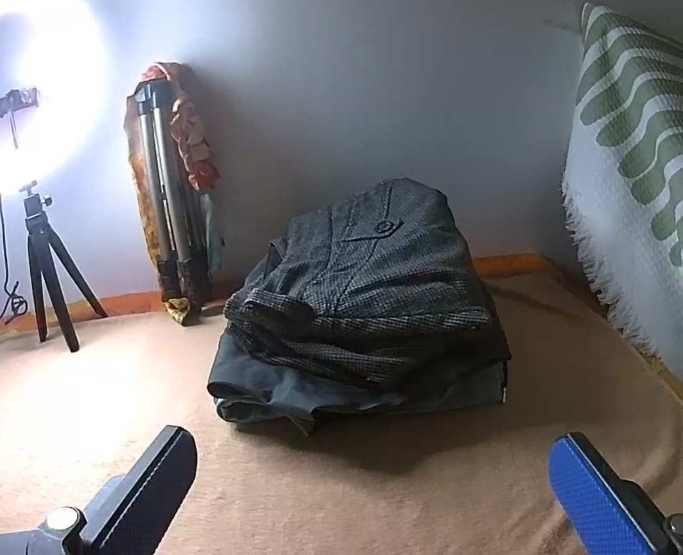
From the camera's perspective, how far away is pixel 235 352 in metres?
0.348

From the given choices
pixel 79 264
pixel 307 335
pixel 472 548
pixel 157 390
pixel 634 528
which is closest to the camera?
pixel 634 528

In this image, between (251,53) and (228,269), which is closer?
(251,53)

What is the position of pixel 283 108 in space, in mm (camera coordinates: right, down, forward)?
(-77, -219, 522)

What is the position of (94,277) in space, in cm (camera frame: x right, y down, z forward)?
(-37.8, -0.5, 58.0)

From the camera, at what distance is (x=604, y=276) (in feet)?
1.484

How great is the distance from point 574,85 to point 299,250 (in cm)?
47.4

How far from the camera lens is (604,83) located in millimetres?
445

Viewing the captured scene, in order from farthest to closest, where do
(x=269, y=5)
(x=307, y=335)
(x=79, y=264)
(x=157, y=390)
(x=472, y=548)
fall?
1. (x=79, y=264)
2. (x=269, y=5)
3. (x=157, y=390)
4. (x=307, y=335)
5. (x=472, y=548)

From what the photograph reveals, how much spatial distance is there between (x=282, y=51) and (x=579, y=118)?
1.298 ft

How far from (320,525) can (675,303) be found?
436 millimetres

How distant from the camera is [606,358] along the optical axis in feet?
1.255

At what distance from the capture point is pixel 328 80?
513 millimetres

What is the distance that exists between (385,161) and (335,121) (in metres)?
0.087

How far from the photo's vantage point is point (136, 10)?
0.435 m

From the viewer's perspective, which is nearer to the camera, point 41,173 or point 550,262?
point 41,173

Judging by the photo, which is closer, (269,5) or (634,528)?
(634,528)

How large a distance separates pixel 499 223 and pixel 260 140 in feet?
1.197

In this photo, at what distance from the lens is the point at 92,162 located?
508mm

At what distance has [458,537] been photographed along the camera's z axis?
235mm

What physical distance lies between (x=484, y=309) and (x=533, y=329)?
6.80 inches

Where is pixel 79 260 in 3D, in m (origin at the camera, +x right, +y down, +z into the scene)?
(-0.398, -0.031, 0.567)

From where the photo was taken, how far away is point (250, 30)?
473mm
